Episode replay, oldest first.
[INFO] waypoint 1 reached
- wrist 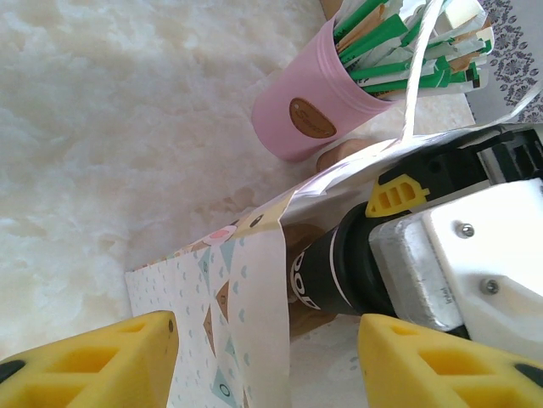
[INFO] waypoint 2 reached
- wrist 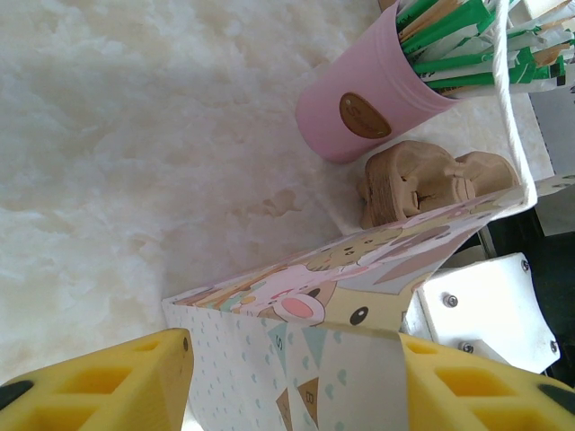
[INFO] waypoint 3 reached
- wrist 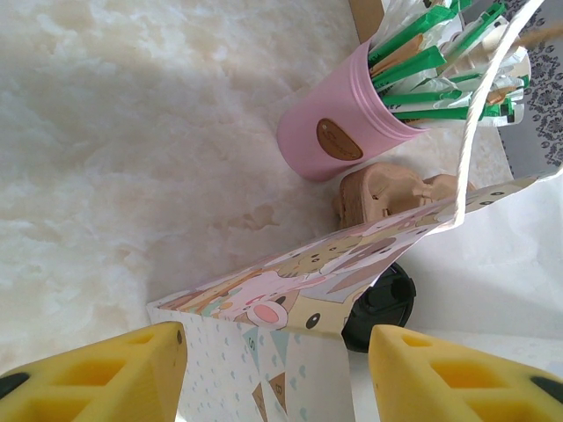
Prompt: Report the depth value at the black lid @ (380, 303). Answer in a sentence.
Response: Along the camera's viewing axis, the black lid @ (380, 303) is 11.0 in out.

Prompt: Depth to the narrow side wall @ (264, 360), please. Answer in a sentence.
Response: Measured from the camera, the narrow side wall @ (264, 360) is 4.6 in away.

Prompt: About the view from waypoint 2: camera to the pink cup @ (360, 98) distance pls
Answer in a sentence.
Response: The pink cup @ (360, 98) lies at roughly 12.6 in from the camera.

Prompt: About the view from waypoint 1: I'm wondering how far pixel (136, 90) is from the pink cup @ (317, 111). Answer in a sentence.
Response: The distance of the pink cup @ (317, 111) from pixel (136, 90) is about 7.7 in.

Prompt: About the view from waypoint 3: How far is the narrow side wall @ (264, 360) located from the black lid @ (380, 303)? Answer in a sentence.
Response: The black lid @ (380, 303) lies at a distance from the narrow side wall @ (264, 360) of about 7.3 in.

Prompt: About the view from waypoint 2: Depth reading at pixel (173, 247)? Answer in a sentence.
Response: The distance between the camera and pixel (173, 247) comes out to 12.4 in.

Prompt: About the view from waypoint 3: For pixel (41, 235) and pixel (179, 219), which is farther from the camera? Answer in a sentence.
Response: Comparing pixel (41, 235) with pixel (179, 219), the object at greater depth is pixel (179, 219).

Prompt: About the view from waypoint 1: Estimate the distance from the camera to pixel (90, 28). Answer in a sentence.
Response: The distance from the camera to pixel (90, 28) is 13.8 in.

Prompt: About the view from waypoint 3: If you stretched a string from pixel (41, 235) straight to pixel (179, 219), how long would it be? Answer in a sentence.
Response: The vector from pixel (41, 235) to pixel (179, 219) has a length of 4.6 in.

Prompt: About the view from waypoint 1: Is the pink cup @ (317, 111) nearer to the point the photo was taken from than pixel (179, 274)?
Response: No.

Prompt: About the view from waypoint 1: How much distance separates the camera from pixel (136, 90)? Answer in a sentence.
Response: The camera is separated from pixel (136, 90) by 14.1 in.

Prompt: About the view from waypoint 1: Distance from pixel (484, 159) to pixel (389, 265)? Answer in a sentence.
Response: Pixel (389, 265) and pixel (484, 159) are 3.0 in apart.

